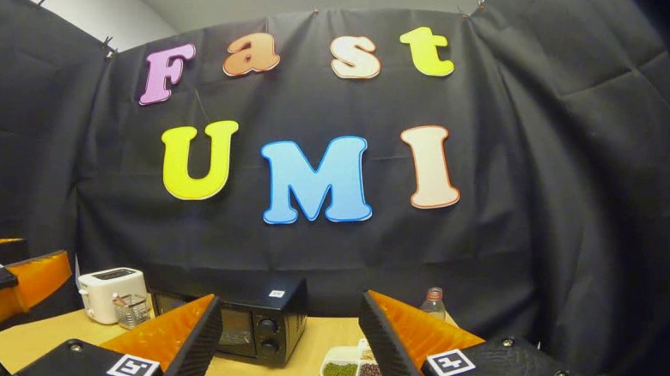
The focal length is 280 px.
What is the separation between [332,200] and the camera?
0.856m

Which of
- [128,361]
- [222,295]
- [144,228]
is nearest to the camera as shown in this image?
[128,361]

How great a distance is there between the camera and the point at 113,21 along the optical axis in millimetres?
1291

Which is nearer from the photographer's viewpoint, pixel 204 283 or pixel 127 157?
pixel 204 283

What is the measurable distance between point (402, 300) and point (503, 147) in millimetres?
675

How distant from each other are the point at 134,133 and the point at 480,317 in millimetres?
1545

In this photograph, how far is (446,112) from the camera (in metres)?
0.888

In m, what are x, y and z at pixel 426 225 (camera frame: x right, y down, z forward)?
(0.288, 0.130, 0.822)

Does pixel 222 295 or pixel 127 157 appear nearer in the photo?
pixel 222 295

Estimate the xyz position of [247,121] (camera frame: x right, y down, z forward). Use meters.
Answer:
(-0.308, -0.273, 0.928)

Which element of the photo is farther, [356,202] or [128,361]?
[356,202]

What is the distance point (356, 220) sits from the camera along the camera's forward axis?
0.841 m

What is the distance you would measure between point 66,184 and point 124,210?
394 mm

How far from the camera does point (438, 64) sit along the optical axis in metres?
0.932

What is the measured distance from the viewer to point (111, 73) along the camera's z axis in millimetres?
968

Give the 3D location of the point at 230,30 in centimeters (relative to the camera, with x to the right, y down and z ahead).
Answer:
(-45.5, -84.8, 103.2)

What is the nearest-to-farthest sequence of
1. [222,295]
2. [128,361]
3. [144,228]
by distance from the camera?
[128,361] → [222,295] → [144,228]

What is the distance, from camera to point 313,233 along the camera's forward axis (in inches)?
33.35

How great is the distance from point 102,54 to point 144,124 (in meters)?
0.709

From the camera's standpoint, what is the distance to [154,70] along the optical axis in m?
0.975

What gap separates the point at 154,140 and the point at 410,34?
1177mm

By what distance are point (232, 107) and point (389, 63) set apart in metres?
0.629

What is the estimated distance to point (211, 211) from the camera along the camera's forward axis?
34.67 inches
